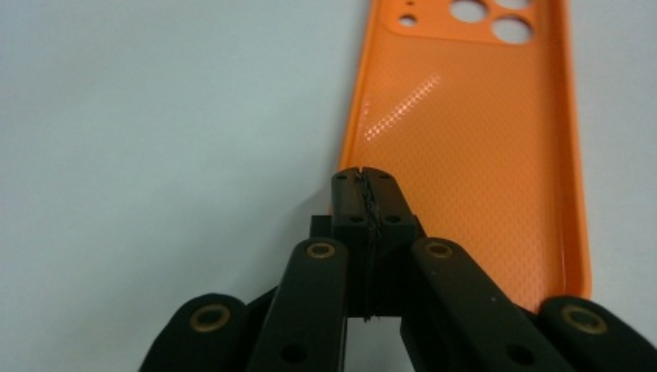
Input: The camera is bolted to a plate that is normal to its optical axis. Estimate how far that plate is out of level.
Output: About 24°.
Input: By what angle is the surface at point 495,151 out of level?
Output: About 0°.
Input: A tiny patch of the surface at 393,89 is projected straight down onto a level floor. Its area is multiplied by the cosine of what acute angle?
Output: About 2°.
